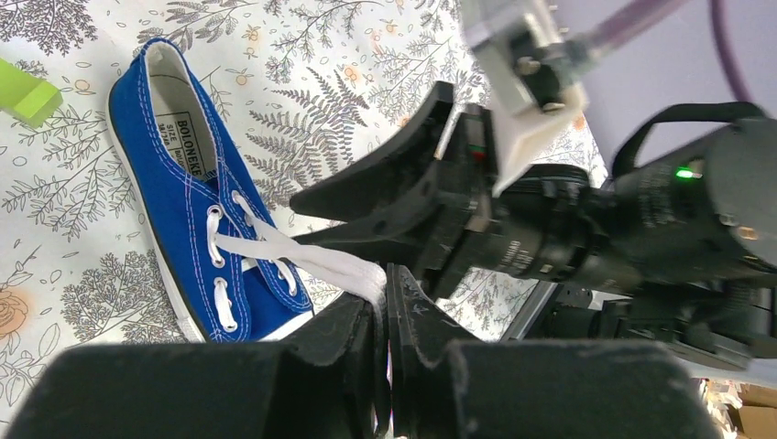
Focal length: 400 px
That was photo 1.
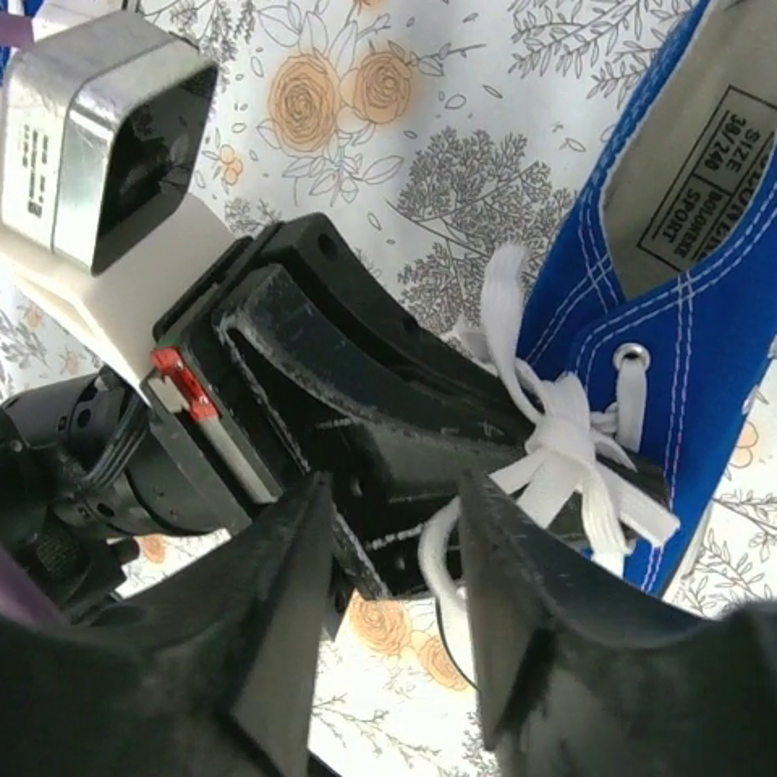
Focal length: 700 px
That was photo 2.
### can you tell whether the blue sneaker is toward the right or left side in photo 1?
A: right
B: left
B

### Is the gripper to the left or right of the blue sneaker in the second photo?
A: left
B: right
A

